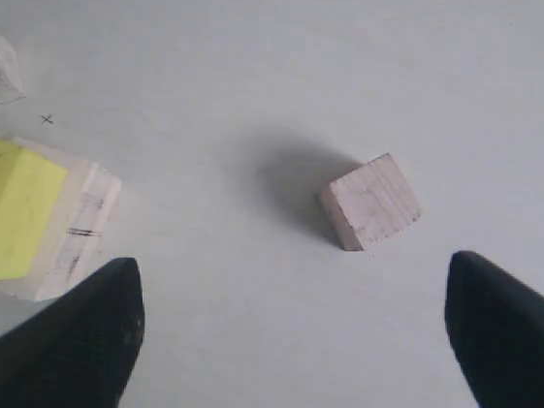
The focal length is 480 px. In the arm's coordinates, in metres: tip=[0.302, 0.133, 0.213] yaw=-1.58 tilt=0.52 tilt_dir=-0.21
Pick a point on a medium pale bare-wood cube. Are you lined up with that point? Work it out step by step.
Medium pale bare-wood cube: at (370, 204)
Spot straight below the gripper: (246, 248)
Gap right in the picture ≈ 0.079 m
Gap up in the picture ≈ 0.033 m
Picture right, in the arm's axes = (cos(yaw), sin(yaw)) = (cos(-1.58), sin(-1.58)) = (-0.009, -1.000)
Picture up, in the arm's axes = (-sin(yaw), cos(yaw)) = (1.000, -0.009)
Move = gap right × picture right + gap up × picture up = 0.079 × (-0.009, -1.000) + 0.033 × (1.000, -0.009) = (0.032, -0.079) m
New position = tip + move = (0.302, 0.133) + (0.032, -0.079) = (0.334, 0.054) m
Distance to move = √(0.032² + (-0.079)²) = 0.085 m
Lined up (within 0.02 m)? 0.085 ≥ 0.02, so no
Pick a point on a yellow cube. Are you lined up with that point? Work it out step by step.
Yellow cube: at (19, 180)
Spot straight below the gripper: (246, 248)
Gap right in the picture ≈ -0.107 m
Gap up in the picture ≈ 0.035 m
Picture right, in the arm's axes = (cos(yaw), sin(yaw)) = (cos(-1.58), sin(-1.58)) = (-0.009, -1.000)
Picture up, in the arm's axes = (-sin(yaw), cos(yaw)) = (1.000, -0.009)
Move = gap right × picture right + gap up × picture up = -0.107 × (-0.009, -1.000) + 0.035 × (1.000, -0.009) = (0.036, 0.107) m
New position = tip + move = (0.302, 0.133) + (0.036, 0.107) = (0.338, 0.240) m
Distance to move = √(0.036² + 0.107²) = 0.113 m
Lined up (within 0.02 m)? 0.113 ≥ 0.02, so no
